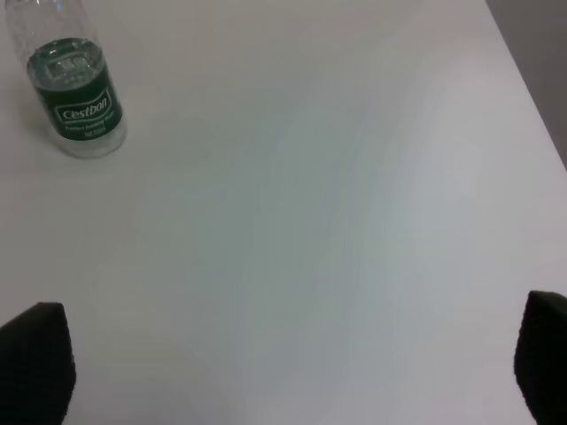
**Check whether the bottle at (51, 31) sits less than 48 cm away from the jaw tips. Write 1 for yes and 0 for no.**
1

